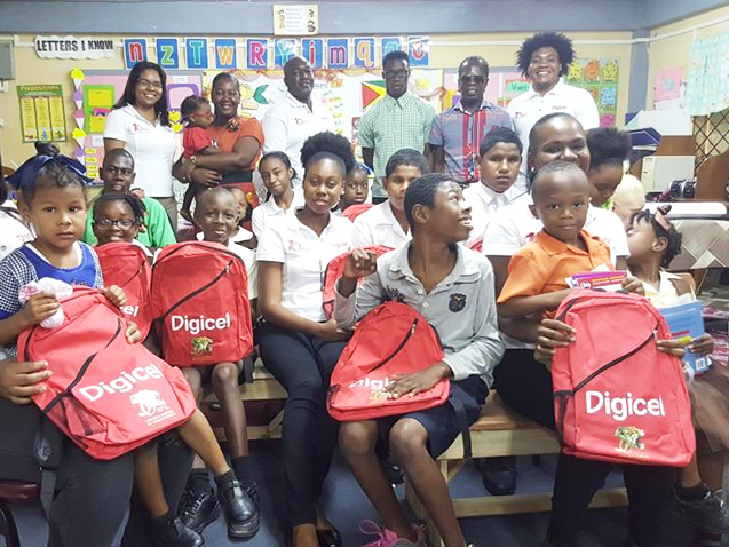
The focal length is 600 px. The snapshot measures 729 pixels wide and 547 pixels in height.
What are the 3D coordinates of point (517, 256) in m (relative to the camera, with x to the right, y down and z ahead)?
(0.46, -0.05, 1.86)

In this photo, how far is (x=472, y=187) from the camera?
2.63 metres

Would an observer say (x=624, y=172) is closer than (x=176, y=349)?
No

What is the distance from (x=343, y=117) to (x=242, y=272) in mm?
4136

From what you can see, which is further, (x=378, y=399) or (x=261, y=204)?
(x=261, y=204)

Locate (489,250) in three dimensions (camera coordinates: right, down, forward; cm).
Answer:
(43, -8, 213)

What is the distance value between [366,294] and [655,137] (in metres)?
4.42

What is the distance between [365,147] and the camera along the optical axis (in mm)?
3907

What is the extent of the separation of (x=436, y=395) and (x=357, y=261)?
442 millimetres

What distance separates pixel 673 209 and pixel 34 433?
4.54 metres

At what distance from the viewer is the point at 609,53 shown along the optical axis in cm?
625

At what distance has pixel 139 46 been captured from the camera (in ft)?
17.9

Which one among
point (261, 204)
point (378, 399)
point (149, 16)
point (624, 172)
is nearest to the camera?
point (378, 399)

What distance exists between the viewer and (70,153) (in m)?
5.63

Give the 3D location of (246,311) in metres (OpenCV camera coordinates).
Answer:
(-0.41, 0.13, 2.06)

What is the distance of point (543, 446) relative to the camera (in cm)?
186

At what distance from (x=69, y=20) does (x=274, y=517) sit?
513cm

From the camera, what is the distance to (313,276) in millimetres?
2224

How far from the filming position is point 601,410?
1588 mm

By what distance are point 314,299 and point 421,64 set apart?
434cm

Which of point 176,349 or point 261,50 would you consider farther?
point 261,50

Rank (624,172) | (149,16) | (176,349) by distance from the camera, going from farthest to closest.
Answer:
(149,16), (624,172), (176,349)

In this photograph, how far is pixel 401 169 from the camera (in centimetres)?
242
